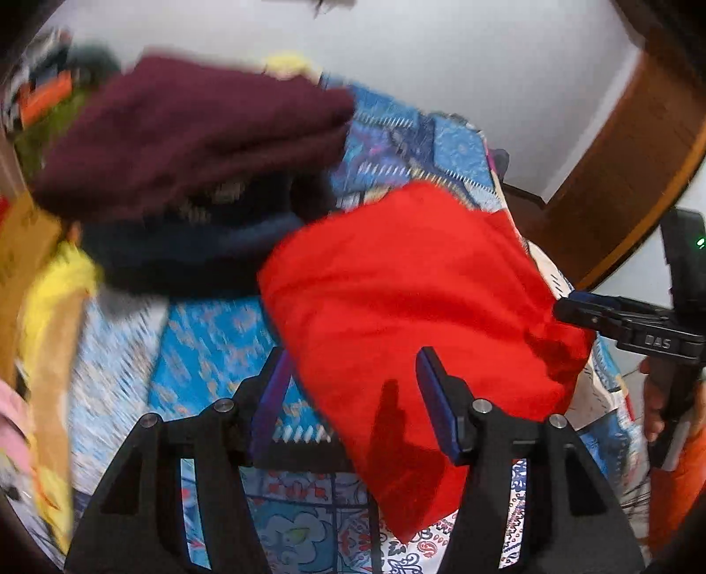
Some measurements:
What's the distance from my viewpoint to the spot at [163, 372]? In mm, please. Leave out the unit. 215
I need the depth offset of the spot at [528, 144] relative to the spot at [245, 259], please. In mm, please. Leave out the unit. 1145
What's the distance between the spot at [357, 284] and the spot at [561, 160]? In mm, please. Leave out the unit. 2267
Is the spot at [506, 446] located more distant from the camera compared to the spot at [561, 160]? No
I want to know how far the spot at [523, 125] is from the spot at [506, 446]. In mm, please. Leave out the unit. 1906
